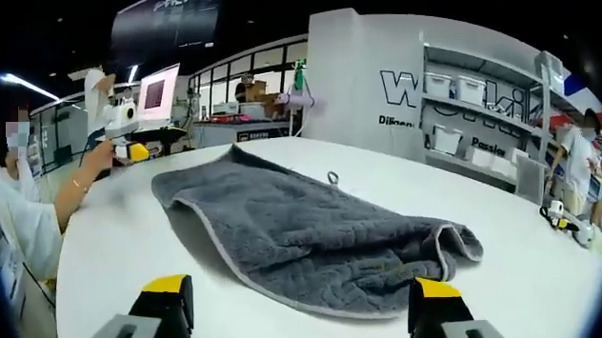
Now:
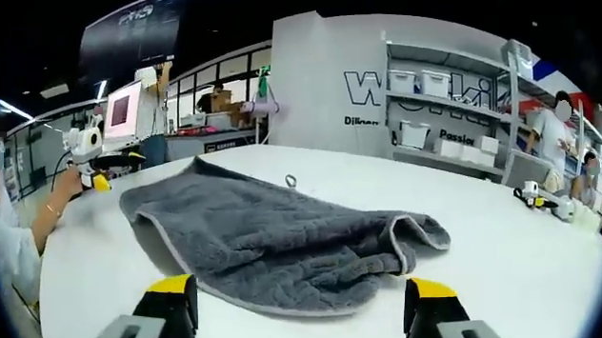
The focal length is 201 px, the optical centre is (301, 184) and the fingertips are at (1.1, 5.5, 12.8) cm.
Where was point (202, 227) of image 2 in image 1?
[248, 220]
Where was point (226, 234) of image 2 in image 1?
[272, 229]
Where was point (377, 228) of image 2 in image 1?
[421, 234]
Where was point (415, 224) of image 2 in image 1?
[457, 234]
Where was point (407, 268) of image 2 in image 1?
[447, 277]
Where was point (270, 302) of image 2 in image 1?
[319, 302]
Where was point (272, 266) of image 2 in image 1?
[320, 264]
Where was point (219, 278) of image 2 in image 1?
[264, 274]
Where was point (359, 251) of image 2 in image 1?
[402, 256]
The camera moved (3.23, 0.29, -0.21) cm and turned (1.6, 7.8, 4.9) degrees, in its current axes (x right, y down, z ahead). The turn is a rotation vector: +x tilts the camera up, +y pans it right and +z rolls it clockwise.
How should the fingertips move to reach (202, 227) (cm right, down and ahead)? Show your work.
Match in image 1: (248, 220)
Lens distortion: too large to triangulate
Estimated depth: about 22.6 cm
Right of the camera: about -12.4 cm
Down from the camera: about 5.4 cm
From the fingertips = (right, down, depth) - fingertips = (-12.4, 5.4, 22.6) - (1.1, 5.5, 12.8) = (-13.5, -0.1, 9.8) cm
If I closed now, would that point be between the fingertips? no
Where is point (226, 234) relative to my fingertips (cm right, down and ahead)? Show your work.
Match in image 1: (272, 229)
Lens distortion: too large to triangulate
Estimated depth: about 24.3 cm
Right of the camera: about -9.8 cm
Down from the camera: about 6.6 cm
From the fingertips = (right, down, depth) - fingertips = (-9.8, 6.6, 24.3) - (1.1, 5.5, 12.8) = (-10.9, 1.1, 11.5) cm
If I closed now, would that point be between the fingertips? no
